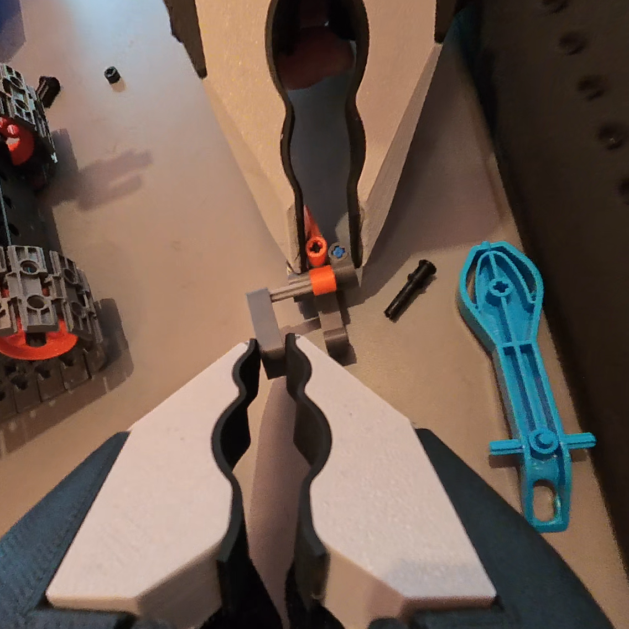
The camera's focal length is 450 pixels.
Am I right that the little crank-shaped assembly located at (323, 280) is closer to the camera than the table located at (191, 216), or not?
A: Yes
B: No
A
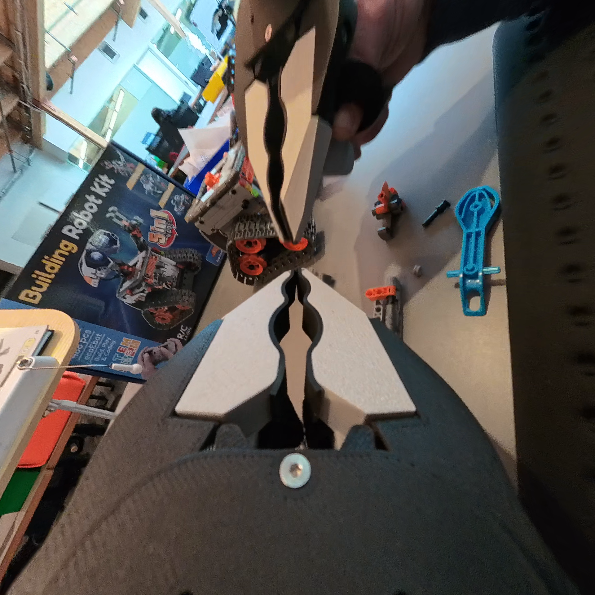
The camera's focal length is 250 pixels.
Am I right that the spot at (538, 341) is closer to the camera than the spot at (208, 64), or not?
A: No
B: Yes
B
